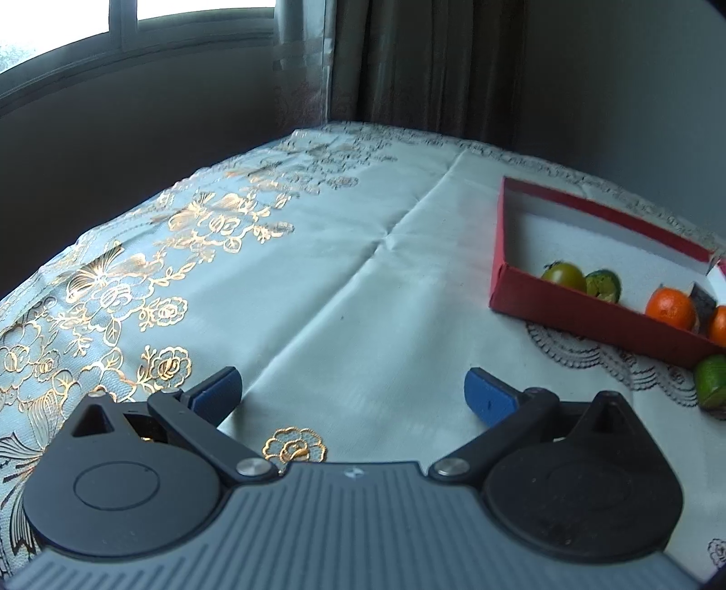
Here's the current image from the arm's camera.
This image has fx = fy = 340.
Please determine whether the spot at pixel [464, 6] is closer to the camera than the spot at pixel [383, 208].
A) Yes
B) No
B

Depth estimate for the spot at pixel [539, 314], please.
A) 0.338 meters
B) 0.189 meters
B

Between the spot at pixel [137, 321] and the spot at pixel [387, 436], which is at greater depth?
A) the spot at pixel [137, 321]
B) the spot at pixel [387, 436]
A

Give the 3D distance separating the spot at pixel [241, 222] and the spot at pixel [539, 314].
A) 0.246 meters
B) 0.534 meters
A

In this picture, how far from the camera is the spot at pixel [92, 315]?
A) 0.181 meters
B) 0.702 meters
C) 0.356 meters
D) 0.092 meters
A

